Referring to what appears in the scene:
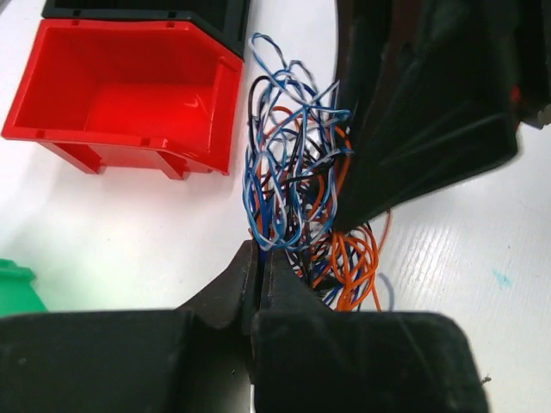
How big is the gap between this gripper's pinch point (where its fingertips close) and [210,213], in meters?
0.184

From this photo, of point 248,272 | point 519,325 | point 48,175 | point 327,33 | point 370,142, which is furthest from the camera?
point 327,33

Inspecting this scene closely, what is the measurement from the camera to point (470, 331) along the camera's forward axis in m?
0.280

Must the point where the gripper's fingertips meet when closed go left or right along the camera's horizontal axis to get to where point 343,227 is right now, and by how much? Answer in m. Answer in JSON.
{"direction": "right", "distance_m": 0.036}

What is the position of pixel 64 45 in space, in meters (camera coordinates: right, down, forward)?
(-0.198, -0.154, 0.309)

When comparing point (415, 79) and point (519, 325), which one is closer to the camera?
point (415, 79)

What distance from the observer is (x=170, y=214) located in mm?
325

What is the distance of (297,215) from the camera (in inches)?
5.76

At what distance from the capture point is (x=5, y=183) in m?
0.347

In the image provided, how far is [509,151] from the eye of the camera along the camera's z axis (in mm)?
131

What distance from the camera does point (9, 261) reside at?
0.294m

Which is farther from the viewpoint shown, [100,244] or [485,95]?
[100,244]

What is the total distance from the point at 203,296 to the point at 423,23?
10.5 centimetres

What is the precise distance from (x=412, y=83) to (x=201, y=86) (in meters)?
0.284

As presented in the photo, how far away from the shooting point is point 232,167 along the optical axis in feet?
1.096

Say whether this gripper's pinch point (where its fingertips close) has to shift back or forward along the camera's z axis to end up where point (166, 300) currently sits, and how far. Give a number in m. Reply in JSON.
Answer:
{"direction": "forward", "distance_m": 0.154}

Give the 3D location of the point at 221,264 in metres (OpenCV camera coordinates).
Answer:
(-0.052, 0.049, 0.309)

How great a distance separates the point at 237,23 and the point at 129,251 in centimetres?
24.8

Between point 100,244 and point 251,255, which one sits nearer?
point 251,255

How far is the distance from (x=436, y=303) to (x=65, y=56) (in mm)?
405

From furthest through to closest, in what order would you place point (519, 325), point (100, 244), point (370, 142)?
point (100, 244), point (519, 325), point (370, 142)

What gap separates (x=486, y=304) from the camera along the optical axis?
0.934 ft

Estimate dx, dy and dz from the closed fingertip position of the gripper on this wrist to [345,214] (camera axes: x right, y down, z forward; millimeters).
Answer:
(36, -15, 3)

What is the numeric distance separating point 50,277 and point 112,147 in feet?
0.473

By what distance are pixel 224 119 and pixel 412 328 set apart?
0.302m

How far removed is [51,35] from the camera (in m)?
0.299

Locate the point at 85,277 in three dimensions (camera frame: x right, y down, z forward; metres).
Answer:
(-0.181, 0.062, 0.314)
